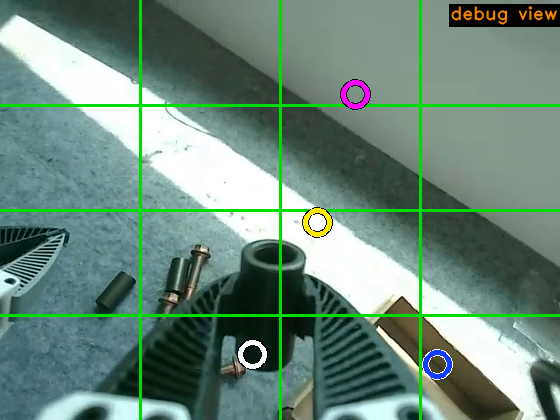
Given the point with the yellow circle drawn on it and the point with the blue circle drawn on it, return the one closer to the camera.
the point with the blue circle drawn on it

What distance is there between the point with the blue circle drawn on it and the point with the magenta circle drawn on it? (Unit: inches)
13.0 inches

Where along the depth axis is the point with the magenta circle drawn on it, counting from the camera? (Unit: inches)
20.1 inches

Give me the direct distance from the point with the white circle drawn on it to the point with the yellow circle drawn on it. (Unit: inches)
13.5 inches

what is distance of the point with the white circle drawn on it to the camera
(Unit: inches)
4.7 inches

